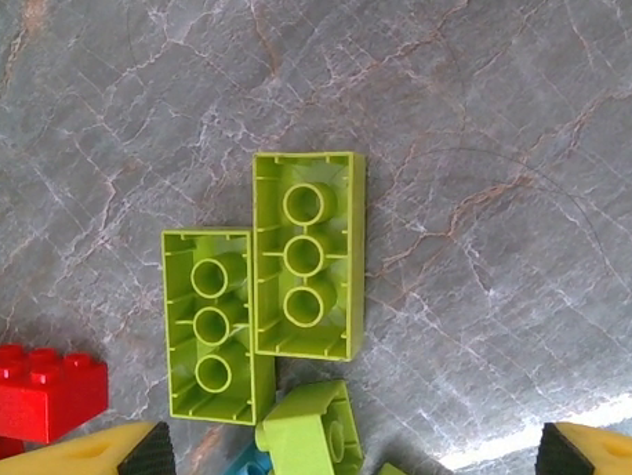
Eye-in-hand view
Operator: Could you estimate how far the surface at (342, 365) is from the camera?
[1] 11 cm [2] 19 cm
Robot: [2]
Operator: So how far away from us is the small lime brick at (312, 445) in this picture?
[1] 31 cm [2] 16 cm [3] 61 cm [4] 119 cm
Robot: [2]
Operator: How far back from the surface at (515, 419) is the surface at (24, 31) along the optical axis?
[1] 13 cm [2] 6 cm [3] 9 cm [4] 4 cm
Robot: [4]
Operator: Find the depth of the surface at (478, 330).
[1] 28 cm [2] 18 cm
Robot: [2]
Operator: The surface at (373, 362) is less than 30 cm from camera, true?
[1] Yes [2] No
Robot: [1]
